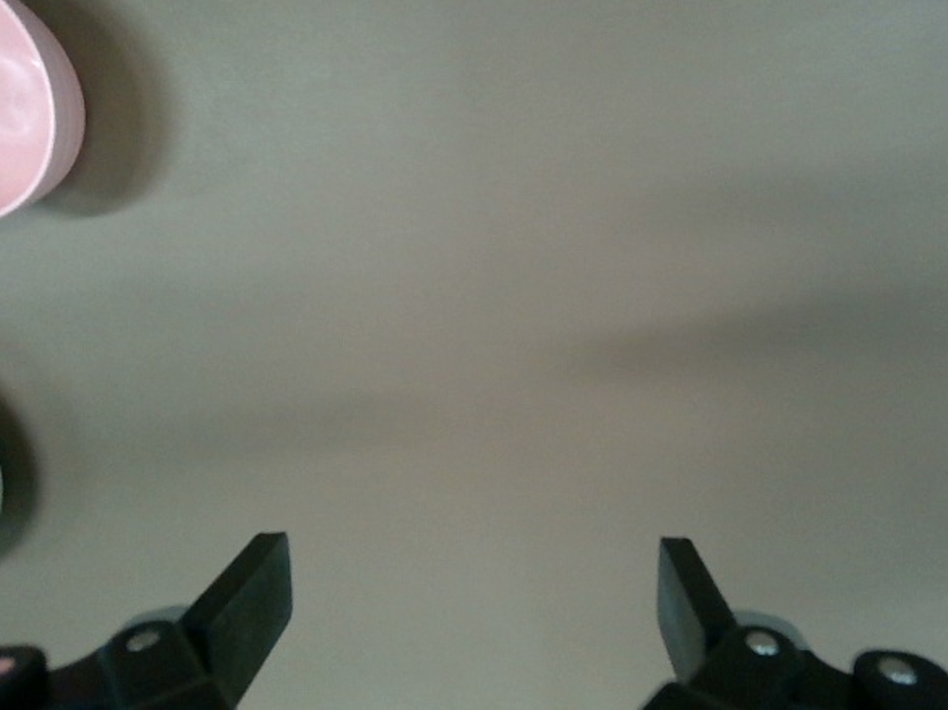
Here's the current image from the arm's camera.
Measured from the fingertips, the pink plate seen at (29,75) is 39 cm away.
